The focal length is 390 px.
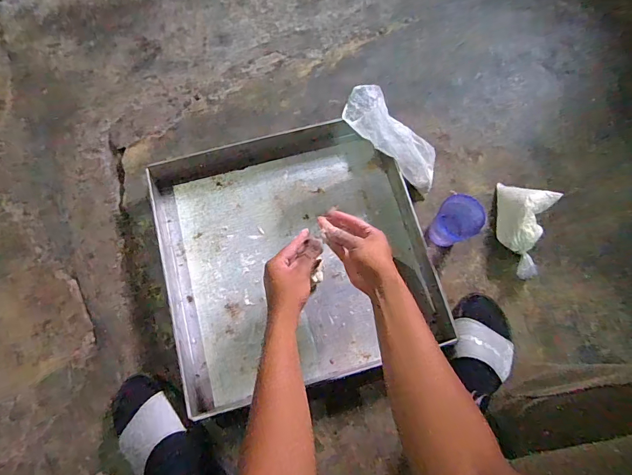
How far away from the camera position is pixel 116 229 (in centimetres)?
73.8

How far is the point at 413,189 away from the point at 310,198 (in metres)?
0.200

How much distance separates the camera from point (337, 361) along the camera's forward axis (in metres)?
0.678

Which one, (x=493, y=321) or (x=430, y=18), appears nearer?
(x=493, y=321)

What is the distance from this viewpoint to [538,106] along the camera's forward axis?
31.97 inches

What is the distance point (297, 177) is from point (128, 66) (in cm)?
44.2

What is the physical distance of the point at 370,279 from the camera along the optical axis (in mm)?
538

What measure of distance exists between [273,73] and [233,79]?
0.085m

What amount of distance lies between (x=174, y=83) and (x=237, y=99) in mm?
141

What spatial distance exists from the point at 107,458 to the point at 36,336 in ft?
0.799

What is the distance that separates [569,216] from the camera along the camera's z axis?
76.7cm

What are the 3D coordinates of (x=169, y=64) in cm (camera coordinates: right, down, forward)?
(-31.5, -37.1, 83.5)

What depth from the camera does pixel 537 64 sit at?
84.1 cm

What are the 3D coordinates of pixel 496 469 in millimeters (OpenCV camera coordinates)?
(167, 215, 359)

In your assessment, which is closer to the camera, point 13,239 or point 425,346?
point 425,346

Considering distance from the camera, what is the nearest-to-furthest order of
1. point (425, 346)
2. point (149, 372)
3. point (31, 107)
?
point (425, 346) < point (149, 372) < point (31, 107)

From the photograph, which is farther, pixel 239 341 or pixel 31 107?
pixel 31 107

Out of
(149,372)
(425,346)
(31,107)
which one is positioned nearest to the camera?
(425,346)

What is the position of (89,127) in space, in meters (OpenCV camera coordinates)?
(-0.461, -0.225, 0.791)

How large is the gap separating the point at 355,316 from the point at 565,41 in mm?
761

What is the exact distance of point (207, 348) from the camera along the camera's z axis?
0.679m

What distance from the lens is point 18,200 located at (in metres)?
0.745

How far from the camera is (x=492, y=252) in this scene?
737mm
